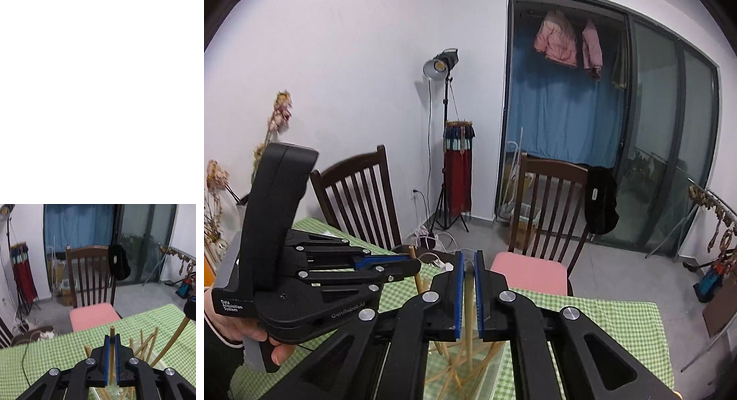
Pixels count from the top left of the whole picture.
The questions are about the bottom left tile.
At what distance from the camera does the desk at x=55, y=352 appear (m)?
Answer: Roughly 0.391 meters from the viewpoint.
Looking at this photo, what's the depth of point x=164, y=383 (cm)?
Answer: Estimated at 5.4 centimeters.
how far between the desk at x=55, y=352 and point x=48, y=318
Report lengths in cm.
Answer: I'd say 124.2 centimeters.
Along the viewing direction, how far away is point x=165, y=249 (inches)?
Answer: Approximately 62.5 inches.
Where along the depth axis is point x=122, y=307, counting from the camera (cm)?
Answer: Its depth is about 175.7 centimeters.
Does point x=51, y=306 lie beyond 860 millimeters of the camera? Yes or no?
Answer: Yes
